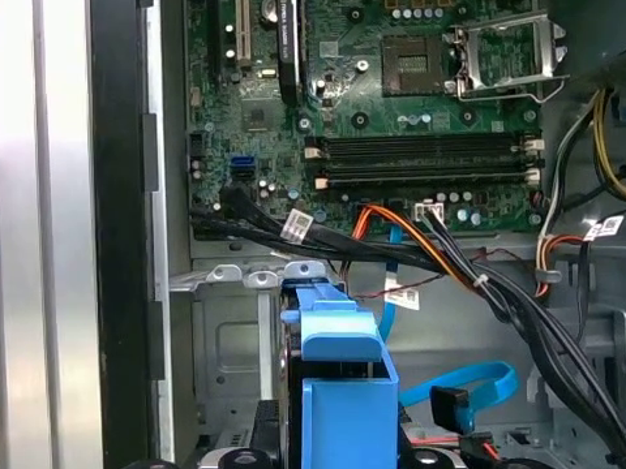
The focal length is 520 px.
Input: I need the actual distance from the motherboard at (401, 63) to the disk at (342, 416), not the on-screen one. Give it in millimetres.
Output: 300 millimeters.
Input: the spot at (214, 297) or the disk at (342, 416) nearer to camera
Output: The disk at (342, 416).
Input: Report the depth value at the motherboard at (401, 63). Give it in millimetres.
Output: 360 millimeters.
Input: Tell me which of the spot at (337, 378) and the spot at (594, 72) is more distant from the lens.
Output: The spot at (594, 72).
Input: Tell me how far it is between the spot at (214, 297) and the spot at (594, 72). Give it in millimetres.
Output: 286 millimeters.
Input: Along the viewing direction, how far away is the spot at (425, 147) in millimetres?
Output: 353 millimeters.
